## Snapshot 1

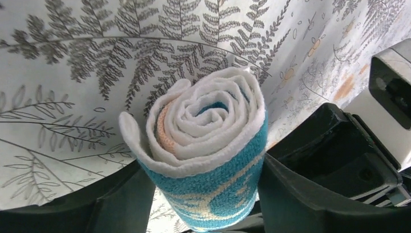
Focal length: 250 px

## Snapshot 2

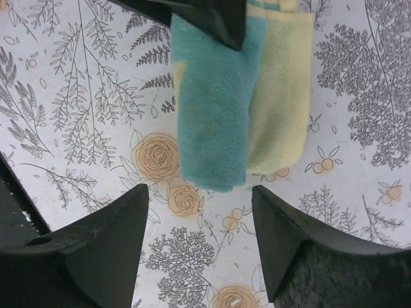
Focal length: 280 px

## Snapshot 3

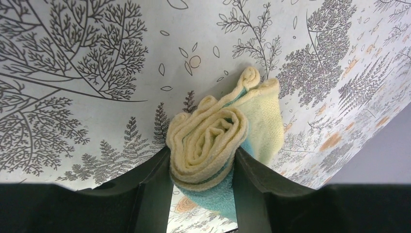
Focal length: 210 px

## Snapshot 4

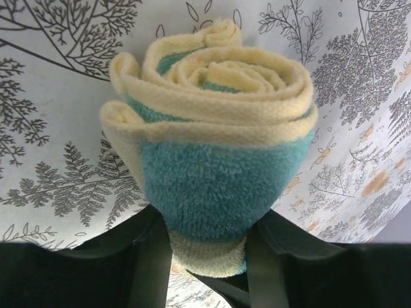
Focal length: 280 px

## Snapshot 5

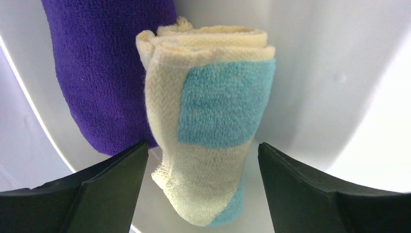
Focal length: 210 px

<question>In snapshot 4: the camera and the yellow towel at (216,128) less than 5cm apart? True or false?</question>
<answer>False.</answer>
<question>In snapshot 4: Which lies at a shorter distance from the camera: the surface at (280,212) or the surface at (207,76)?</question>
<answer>That's the surface at (207,76).</answer>
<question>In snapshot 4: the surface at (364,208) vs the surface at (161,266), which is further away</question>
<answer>Farther: the surface at (364,208)</answer>
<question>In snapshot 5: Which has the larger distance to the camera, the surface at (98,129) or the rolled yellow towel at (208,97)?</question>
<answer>My answer is the surface at (98,129).</answer>
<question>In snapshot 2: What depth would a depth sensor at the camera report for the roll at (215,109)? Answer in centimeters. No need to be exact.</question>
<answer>Approximately 17cm.</answer>
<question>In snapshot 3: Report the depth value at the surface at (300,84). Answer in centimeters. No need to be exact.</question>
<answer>Around 19cm.</answer>
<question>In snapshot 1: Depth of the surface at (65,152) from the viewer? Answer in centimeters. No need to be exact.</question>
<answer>The surface at (65,152) sits about 11cm away.</answer>
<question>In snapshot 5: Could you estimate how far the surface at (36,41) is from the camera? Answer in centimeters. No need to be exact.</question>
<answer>It's about 14cm away.</answer>
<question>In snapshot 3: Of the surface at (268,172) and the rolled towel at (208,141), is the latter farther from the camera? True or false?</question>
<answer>True.</answer>
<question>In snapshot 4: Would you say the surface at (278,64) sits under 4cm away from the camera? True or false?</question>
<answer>False.</answer>
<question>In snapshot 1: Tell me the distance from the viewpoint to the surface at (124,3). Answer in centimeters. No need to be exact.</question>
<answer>That's 9cm.</answer>
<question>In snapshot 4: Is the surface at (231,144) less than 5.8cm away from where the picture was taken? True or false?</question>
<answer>False.</answer>
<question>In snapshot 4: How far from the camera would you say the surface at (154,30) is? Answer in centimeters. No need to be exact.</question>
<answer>Close to 10cm.</answer>
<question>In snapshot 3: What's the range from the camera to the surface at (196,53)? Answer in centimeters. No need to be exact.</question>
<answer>Roughly 11cm.</answer>
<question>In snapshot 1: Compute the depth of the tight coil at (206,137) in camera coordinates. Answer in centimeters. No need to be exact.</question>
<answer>It's about 10cm away.</answer>
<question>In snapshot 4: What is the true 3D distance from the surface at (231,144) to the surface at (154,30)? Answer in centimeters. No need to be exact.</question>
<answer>They're about 5cm apart.</answer>
